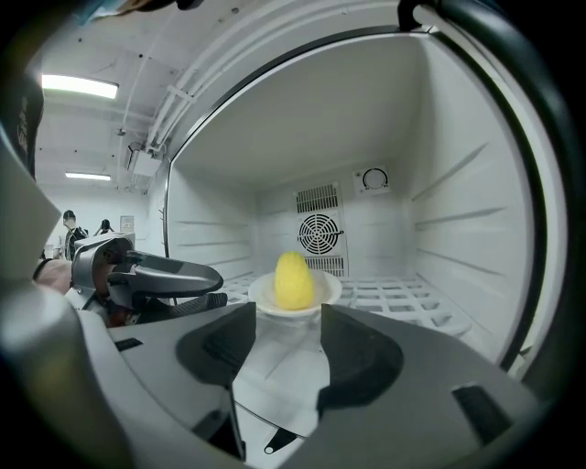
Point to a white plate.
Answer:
(266, 296)

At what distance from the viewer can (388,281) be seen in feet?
0.610

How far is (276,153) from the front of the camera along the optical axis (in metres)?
0.208

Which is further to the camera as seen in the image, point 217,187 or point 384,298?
point 217,187

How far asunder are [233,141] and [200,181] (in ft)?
0.380

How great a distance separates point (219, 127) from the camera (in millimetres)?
138

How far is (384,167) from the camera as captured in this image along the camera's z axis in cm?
20.8

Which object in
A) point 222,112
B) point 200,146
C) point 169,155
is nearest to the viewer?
point 222,112

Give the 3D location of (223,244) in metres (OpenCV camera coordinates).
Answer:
(-0.137, 0.020, 0.274)

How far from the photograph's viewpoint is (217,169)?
0.233 meters

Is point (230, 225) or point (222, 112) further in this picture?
point (230, 225)

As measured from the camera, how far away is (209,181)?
0.810 feet

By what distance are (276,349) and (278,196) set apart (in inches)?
13.73

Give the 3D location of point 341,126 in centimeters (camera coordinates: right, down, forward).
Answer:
(6.8, -14.1, 14.9)

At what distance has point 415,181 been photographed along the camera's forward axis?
0.151 meters

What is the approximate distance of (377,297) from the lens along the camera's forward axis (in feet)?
0.464

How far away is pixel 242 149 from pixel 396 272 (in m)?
0.331

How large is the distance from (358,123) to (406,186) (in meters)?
0.128
